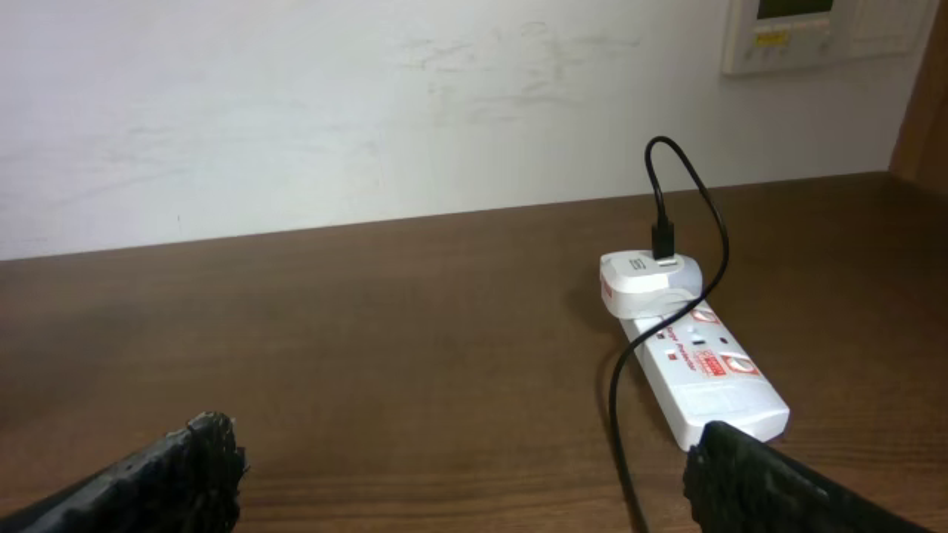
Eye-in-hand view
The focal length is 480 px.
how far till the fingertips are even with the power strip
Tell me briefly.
I'd say 6.5 inches.

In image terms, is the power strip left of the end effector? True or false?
false

